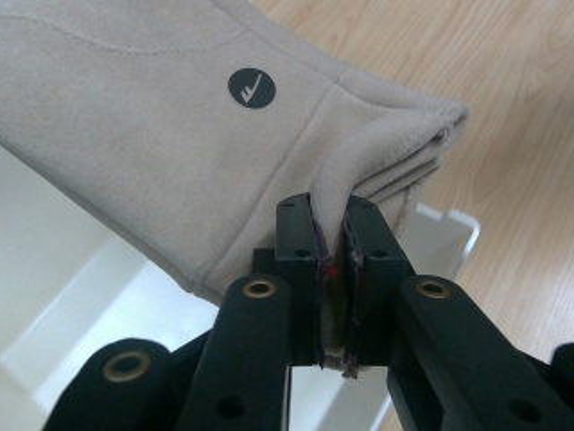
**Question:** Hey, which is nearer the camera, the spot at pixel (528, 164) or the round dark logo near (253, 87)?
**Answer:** the round dark logo near (253, 87)

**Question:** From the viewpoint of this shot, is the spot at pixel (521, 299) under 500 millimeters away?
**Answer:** yes

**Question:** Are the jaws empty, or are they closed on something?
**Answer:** They are closed on a bunched-up fold of beige cloth.

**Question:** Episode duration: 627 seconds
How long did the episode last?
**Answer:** 627 seconds

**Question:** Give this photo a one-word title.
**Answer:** Fabric

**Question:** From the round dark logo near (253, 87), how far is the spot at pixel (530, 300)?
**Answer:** roughly 248 millimeters

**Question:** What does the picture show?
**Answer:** A black gripper pinches a beige piece of cloth with a round dark logo, above a white plastic container on a wood-grain surface.

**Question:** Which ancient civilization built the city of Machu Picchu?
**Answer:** The Inca built Machu Picchu.

